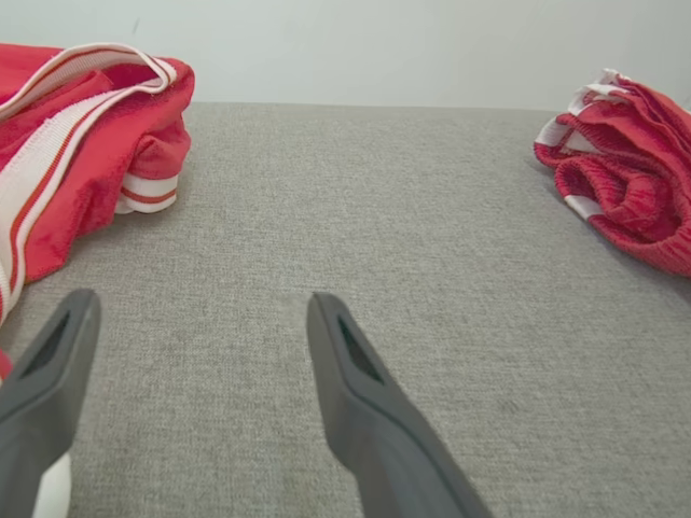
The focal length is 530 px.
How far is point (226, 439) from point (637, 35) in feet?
2.43

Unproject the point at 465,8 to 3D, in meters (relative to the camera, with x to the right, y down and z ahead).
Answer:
(0.135, -0.290, 0.647)

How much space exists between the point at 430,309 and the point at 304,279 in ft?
0.16

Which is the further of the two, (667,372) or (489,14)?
(489,14)

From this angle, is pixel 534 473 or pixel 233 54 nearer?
pixel 534 473

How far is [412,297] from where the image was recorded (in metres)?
0.23

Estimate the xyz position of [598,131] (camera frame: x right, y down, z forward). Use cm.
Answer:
(12.5, -6.5, 30.4)

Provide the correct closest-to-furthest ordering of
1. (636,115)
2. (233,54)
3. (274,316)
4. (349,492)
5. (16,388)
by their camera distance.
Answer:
(16,388) < (349,492) < (274,316) < (636,115) < (233,54)

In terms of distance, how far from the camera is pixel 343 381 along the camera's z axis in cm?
8.9

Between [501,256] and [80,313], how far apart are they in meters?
0.21

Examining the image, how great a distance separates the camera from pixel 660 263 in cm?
26.0

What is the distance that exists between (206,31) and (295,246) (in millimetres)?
468

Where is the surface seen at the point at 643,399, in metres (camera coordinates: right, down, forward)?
(0.099, 0.047, 0.211)

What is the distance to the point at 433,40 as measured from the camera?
664 mm

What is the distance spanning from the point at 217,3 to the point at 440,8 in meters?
0.26

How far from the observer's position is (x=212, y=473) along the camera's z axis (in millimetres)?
152

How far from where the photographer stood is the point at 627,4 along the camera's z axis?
683mm

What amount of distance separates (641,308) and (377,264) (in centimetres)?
10.7

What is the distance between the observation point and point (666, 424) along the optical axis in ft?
0.67

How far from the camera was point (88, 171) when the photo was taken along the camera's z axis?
191mm

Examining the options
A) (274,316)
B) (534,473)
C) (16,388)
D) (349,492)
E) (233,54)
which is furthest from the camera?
(233,54)

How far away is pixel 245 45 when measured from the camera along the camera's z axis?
24.35 inches

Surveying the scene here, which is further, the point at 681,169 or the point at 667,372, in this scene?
the point at 681,169
